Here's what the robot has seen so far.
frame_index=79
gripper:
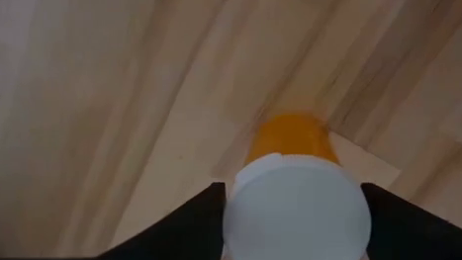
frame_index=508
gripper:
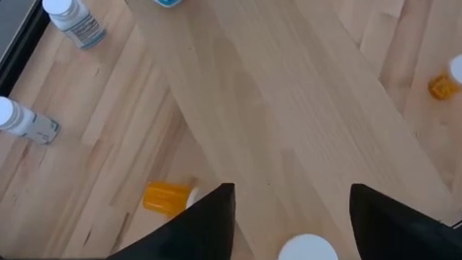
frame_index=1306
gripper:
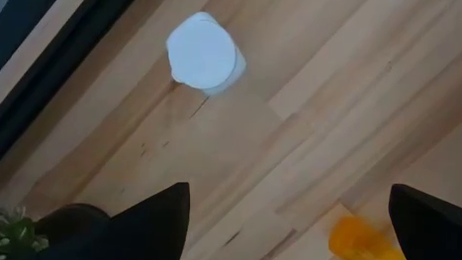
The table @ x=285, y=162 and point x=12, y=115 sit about 22.7 centimeters from each other.
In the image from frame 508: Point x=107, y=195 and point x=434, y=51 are 53.9 centimeters apart.
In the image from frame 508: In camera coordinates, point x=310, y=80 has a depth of 32.8 centimeters.
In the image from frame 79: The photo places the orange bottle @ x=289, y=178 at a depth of 8.5 centimeters.
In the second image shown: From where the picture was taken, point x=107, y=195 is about 46.7 centimeters away.
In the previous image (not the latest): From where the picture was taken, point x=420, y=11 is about 49.5 centimeters away.
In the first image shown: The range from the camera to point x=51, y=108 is 16.5 centimeters.
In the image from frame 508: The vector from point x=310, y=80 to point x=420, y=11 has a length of 31.5 centimeters.
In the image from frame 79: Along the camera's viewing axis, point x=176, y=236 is 6.8 centimeters out.
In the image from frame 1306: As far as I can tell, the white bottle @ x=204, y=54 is 18.9 centimeters from the camera.
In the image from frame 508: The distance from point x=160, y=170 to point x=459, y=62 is 43.7 centimeters.
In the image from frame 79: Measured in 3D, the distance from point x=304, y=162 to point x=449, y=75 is 9.5 centimeters.
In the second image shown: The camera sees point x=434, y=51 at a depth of 47.5 centimeters.
